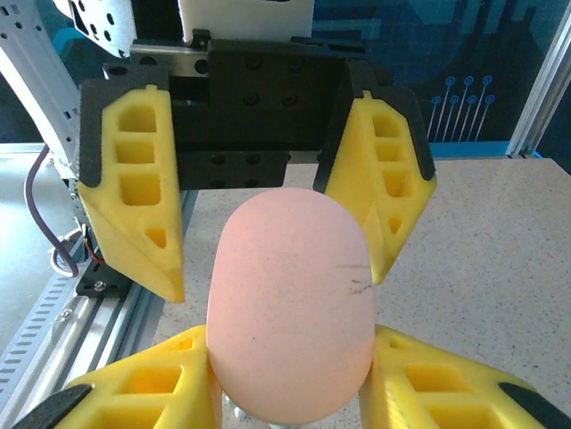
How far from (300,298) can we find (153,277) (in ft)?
0.14

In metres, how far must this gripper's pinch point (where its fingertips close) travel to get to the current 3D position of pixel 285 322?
0.02

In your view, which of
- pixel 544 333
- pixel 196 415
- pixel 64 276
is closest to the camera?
pixel 196 415

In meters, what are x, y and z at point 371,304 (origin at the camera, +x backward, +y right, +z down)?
(-0.084, 0.020, 0.021)

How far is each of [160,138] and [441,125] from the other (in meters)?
0.78

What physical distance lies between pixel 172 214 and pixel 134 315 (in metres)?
0.41

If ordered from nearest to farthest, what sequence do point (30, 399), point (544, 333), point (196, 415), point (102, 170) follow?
1. point (196, 415)
2. point (102, 170)
3. point (30, 399)
4. point (544, 333)

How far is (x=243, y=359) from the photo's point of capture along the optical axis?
0.08m

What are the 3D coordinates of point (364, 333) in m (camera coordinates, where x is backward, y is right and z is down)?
(-0.081, 0.018, 0.027)

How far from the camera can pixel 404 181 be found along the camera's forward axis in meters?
0.12

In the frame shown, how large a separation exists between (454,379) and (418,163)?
7.4 cm

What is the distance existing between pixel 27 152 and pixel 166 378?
0.91 metres

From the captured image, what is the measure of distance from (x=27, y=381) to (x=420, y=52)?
0.79m

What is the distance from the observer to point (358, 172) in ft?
0.41

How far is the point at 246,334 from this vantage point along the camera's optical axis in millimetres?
79

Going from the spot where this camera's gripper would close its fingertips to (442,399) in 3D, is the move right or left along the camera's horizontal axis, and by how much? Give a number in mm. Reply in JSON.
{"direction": "right", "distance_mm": 24}

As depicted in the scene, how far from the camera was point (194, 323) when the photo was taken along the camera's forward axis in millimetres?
432

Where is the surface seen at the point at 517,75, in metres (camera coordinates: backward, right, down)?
(-0.692, 0.461, -0.285)

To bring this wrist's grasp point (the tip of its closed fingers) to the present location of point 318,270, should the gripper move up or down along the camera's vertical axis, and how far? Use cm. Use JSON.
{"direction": "up", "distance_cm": 2.2}

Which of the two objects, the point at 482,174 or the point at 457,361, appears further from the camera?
the point at 482,174

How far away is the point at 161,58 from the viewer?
0.13 m

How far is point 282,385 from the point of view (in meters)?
0.08

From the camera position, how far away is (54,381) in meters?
0.38

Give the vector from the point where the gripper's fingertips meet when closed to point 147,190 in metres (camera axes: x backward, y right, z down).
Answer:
(-0.008, -0.042, -0.043)

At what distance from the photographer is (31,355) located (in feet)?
1.32

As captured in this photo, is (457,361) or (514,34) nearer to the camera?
(457,361)

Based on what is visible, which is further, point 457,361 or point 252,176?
point 252,176
